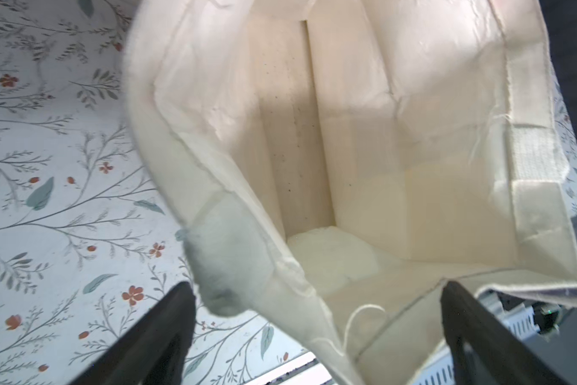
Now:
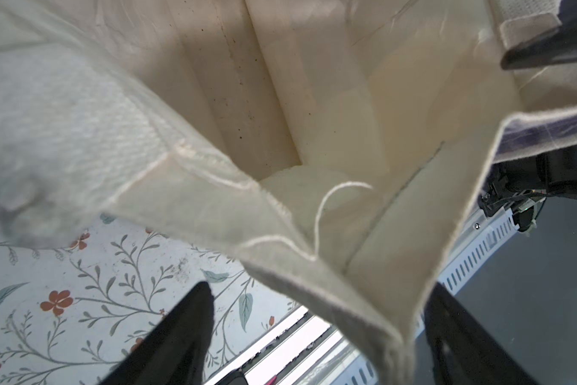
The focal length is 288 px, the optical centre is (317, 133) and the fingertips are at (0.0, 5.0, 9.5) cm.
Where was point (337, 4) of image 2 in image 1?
[388, 101]
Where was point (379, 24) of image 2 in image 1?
[419, 138]
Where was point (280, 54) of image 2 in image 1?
[334, 130]
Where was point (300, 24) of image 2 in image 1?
[354, 109]
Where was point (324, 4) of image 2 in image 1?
[378, 99]
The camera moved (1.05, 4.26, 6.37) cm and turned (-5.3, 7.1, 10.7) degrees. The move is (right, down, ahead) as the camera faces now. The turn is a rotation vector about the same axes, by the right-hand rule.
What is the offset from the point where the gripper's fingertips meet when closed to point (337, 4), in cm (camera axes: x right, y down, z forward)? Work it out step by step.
In image 1: (388, 101)
Lens distortion: small, but non-square pixels can throw off triangulation
Estimated depth: about 27.9 cm
Right of the camera: about 1.9 cm
Down from the camera: about -11.6 cm
From the fingertips = (right, down, depth) - fingertips = (1.9, -11.6, 27.9) - (0.0, 5.0, 9.5) = (1.9, -16.6, 18.4) cm
If I closed now, would that point be between the fingertips? no
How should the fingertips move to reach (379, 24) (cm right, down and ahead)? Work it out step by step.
In image 1: (419, 138)
Lens distortion: small, but non-square pixels can throw off triangulation
Estimated depth: about 24.7 cm
Right of the camera: about 5.4 cm
Down from the camera: about -8.8 cm
From the fingertips = (right, down, depth) - fingertips = (5.4, -8.8, 24.7) - (0.0, 5.0, 9.5) = (5.4, -13.8, 15.2) cm
If I closed now, would that point be between the fingertips? no
